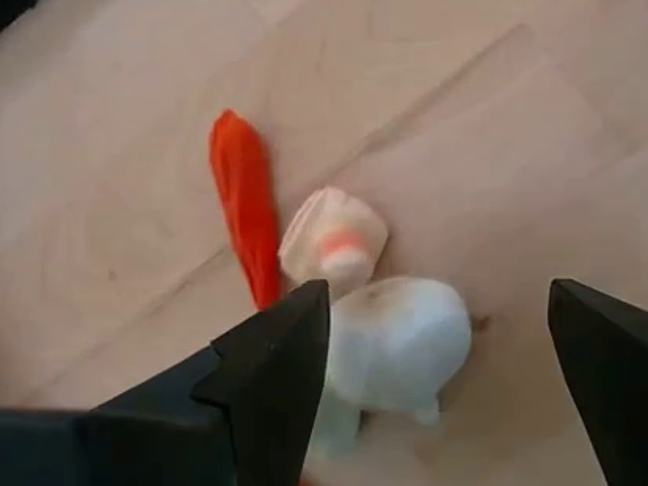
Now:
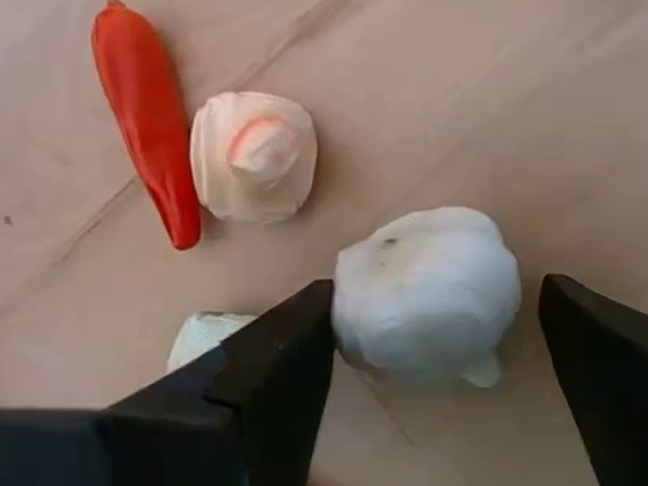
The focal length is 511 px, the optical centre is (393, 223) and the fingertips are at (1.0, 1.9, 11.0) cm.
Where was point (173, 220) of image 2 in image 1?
[258, 287]
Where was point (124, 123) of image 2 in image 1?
[229, 208]
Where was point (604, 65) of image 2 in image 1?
[613, 186]
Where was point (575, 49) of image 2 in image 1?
[588, 172]
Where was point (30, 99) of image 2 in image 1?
[146, 180]
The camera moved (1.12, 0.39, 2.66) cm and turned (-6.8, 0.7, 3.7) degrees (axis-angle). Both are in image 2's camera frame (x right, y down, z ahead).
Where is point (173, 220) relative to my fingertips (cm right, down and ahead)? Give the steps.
In image 1: (258, 287)
Lens distortion: small
Corrected for the turn = (258, 287) rotated by (6.8, -0.7, -3.7) degrees = (255, 235)
Shift in x = 255 - 173 = 82 px
Pixels from centre = 255 - 393 = -138 px
Depth = (focal length * move right - pixels from centre * move ahead) / shift = (511 * 1.12 - (-138) * 2.66) / 82 = (572.32 - (-367.08)) / 82 = 939.4 / 82 = 11.5 cm
Right of the camera = (x - centre x) * depth / focal length = (173 - 393) * 11.5 / 511 = -5.0 cm
Down from the camera = (y - centre y) * depth / focal length = (220 - 223) * 11.5 / 511 = -0.1 cm
From the fingertips = (right, down, depth) - fingertips = (-5.0, -0.1, 11.5) - (1.0, 1.9, 11.0) = (-6.0, -2.0, 0.5) cm
Would the fingertips close on that exact spot? no
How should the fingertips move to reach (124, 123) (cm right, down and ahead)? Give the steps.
In image 1: (229, 208)
Lens distortion: small
Corrected for the turn = (229, 208) rotated by (6.8, -0.7, -3.7) degrees = (218, 158)
Shift in x = 218 - 124 = 94 px
Pixels from centre = 218 - 393 = -175 px
Depth = (focal length * move right - pixels from centre * move ahead) / shift = (511 * 1.12 - (-175) * 2.66) / 94 = (572.32 - (-465.5)) / 94 = 1037.82 / 94 = 11.0 cm
Right of the camera = (x - centre x) * depth / focal length = (124 - 393) * 11.0 / 511 = -5.8 cm
Down from the camera = (y - centre y) * depth / focal length = (123 - 223) * 11.0 / 511 = -2.2 cm
From the fingertips = (right, down, depth) - fingertips = (-5.8, -2.2, 11.0) - (1.0, 1.9, 11.0) = (-6.8, -4.1, 0.0) cm
Would the fingertips close on that exact spot? no
